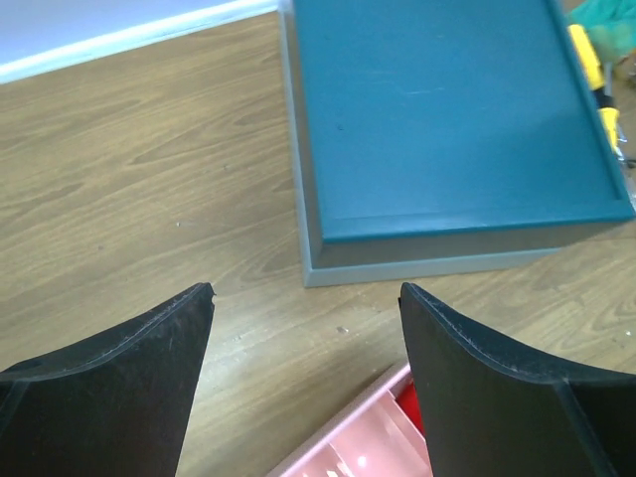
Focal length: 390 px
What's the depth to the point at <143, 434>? 92 mm.
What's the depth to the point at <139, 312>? 375 mm.
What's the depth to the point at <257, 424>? 358 mm.
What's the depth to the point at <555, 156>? 288 mm.
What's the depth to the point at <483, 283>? 423 mm.
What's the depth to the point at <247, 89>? 460 mm.
